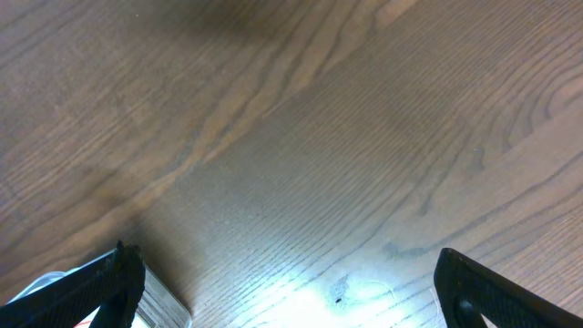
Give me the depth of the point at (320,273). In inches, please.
12.0 in
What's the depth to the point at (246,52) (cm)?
29.3 cm
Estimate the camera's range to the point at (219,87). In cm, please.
29.4 cm
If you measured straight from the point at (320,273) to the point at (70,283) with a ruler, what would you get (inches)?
10.5 in
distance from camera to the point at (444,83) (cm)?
29.8 cm
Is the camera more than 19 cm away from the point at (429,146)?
Yes
